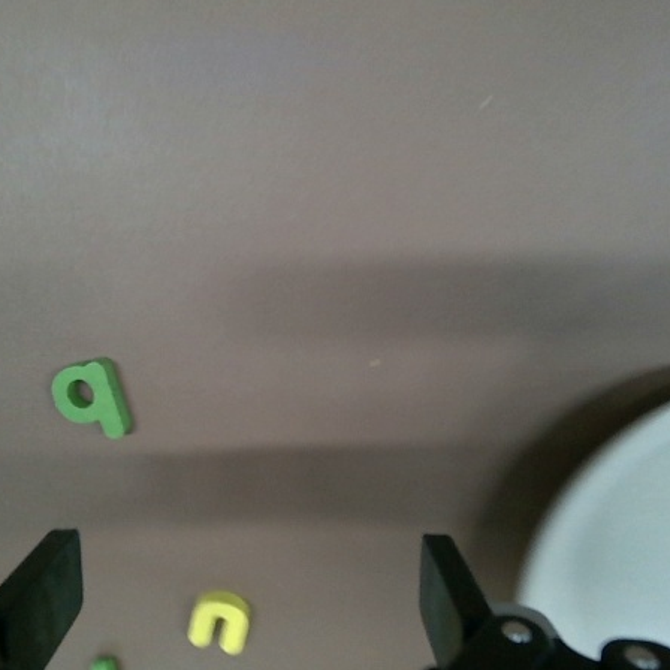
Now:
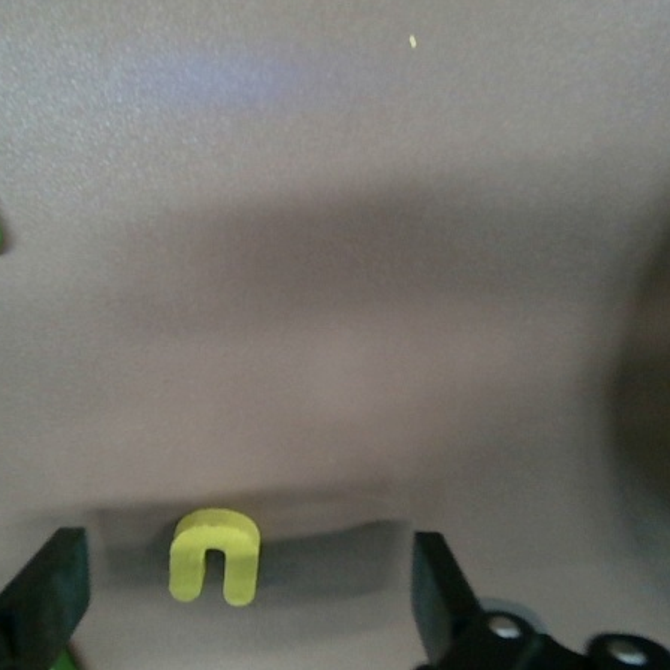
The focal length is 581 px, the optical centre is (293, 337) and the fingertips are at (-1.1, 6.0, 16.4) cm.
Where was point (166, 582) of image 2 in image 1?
[187, 632]
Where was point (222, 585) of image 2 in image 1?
[223, 640]
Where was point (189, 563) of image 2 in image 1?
[204, 623]
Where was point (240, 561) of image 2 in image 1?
[236, 627]
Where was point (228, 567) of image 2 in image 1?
[228, 630]
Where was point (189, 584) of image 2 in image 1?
[202, 637]
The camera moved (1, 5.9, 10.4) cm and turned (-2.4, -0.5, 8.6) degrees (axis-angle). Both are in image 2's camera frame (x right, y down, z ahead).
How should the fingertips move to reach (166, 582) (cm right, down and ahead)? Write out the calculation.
In image 1: (187, 632)
Lens distortion: small
With the camera's turn undone = (187, 632) rotated by (2.4, 0.5, -8.6) degrees = (237, 614)
Parallax in x = 237 - 166 = 71 px
Pixels from centre = 237 - 293 = -56 px
Depth = (focal length * move right - pixels from centre * move ahead) / parallax = (581 * 1 - (-56) * 10.4) / 71 = (581 - (-582.4)) / 71 = 1163.4 / 71 = 16.4 cm
Right of the camera = (x - centre x) * depth / focal length = (166 - 293) * 16.4 / 581 = -3.6 cm
Down from the camera = (y - centre y) * depth / focal length = (582 - 337) * 16.4 / 581 = 6.9 cm
Offset = (right, down, depth) - fingertips = (-3.6, 6.9, 16.4) - (-1.1, 6.0, 16.4) = (-2.5, 0.9, 0.0) cm
Would closing now pinch that exact spot? maybe
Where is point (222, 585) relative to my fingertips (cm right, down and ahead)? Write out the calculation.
In image 1: (223, 640)
Lens distortion: small
With the camera's turn undone = (223, 640) rotated by (2.4, 0.5, -8.6) degrees = (273, 616)
Parallax in x = 273 - 222 = 51 px
Pixels from centre = 273 - 293 = -20 px
Depth = (focal length * move right - pixels from centre * move ahead) / parallax = (581 * 1 - (-20) * 10.4) / 51 = (581 - (-208)) / 51 = 789 / 51 = 15.5 cm
Right of the camera = (x - centre x) * depth / focal length = (222 - 293) * 15.5 / 581 = -1.9 cm
Down from the camera = (y - centre y) * depth / focal length = (585 - 337) * 15.5 / 581 = 6.6 cm
Offset = (right, down, depth) - fingertips = (-1.9, 6.6, 15.5) - (-1.1, 6.0, 16.4) = (-0.8, 0.6, -0.9) cm
Would closing now pinch that exact spot? yes
